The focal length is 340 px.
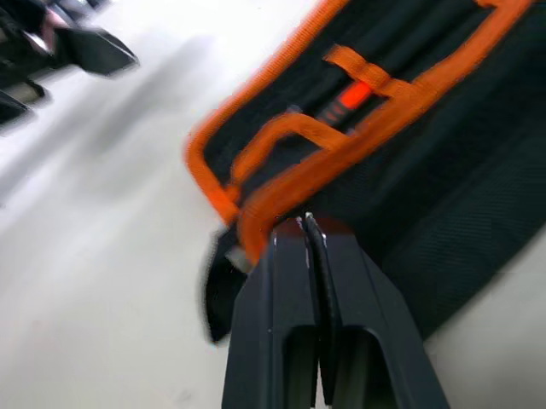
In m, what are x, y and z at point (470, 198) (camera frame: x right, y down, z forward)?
(0.059, -0.001, 0.100)

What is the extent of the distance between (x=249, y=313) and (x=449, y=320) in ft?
0.206

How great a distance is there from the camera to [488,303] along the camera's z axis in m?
0.089

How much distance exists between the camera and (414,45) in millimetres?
140

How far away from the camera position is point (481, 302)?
0.293 feet

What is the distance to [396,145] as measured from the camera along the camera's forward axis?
11.5 cm

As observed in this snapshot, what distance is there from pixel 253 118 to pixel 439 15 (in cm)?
9.3

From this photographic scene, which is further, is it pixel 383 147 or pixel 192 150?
pixel 192 150

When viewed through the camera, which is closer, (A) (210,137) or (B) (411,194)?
(B) (411,194)

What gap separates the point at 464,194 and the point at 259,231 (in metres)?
0.064

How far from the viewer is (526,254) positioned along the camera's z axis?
9.1 centimetres

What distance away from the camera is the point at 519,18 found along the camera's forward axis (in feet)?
0.393

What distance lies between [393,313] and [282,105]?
12.3 centimetres

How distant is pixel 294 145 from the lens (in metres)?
0.141

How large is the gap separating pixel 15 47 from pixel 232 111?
153mm

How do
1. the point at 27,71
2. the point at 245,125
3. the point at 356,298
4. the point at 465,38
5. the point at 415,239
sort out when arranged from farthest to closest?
the point at 27,71
the point at 245,125
the point at 465,38
the point at 415,239
the point at 356,298

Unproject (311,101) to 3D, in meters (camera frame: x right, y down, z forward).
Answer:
(0.018, -0.047, 0.155)

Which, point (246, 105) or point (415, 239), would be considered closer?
point (415, 239)

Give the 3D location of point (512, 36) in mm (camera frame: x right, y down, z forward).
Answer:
(83, -58, 115)

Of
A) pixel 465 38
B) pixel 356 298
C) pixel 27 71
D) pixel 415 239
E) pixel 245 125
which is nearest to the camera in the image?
pixel 356 298

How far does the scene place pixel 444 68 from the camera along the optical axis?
12.0cm

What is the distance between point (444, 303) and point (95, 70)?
26.3 centimetres

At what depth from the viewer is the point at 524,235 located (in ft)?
0.305
